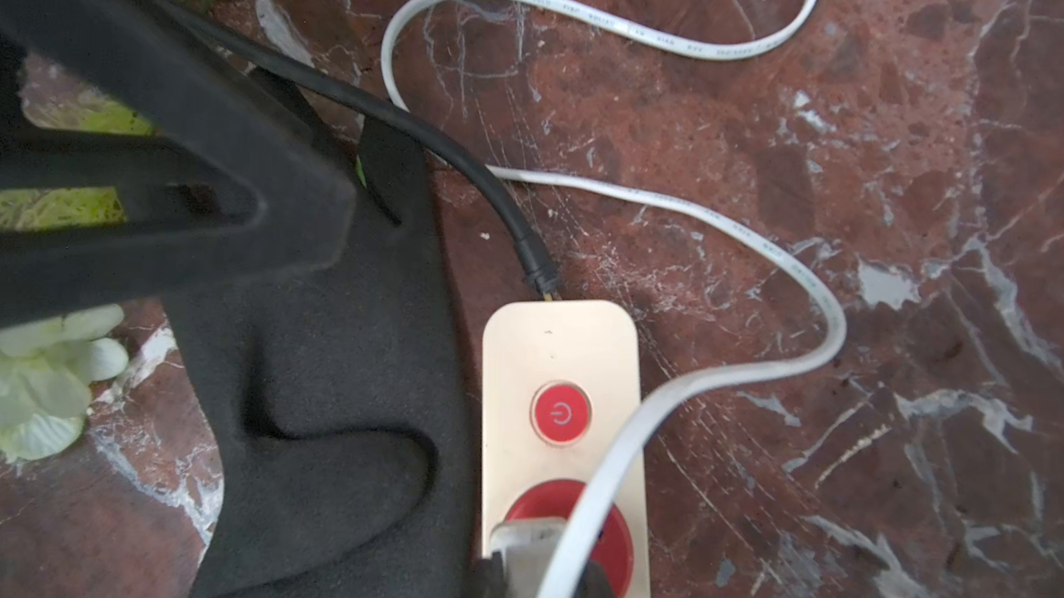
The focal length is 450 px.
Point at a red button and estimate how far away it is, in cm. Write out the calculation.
Location: (559, 412)
Opposite edges: (532, 413), (589, 413)
Span in pixels = 589 - 532 = 57 px
Real span ≈ 1.6 cm
Distance from the camera = focal length · real span / span in pixels = 450 · 1.6 / 57 = 12.6 cm
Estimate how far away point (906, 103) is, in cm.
16.5
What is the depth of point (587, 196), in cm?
16.7
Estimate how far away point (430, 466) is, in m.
0.14
